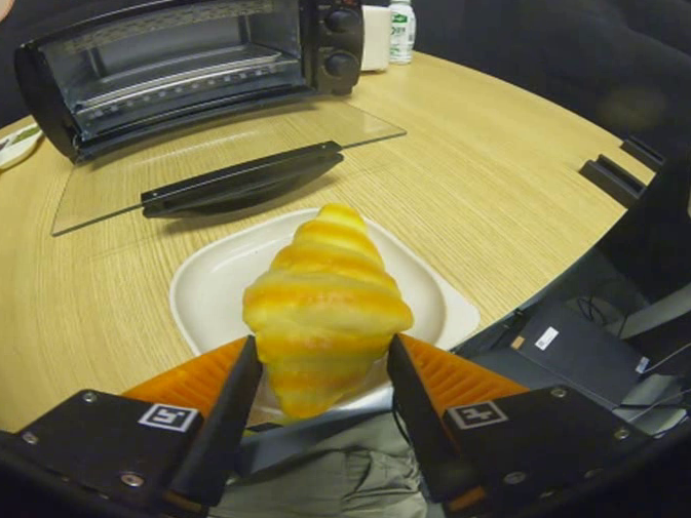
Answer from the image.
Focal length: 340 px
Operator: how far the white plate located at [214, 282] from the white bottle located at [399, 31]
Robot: 0.602 meters
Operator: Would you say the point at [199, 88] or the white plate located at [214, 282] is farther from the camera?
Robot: the point at [199, 88]
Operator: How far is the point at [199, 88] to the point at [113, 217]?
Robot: 0.187 meters
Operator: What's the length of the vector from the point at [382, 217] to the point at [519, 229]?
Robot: 0.111 meters
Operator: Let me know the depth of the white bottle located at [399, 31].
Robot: 0.480 meters
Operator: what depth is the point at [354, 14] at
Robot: 0.257 meters
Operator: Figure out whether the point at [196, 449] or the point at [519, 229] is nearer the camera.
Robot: the point at [196, 449]
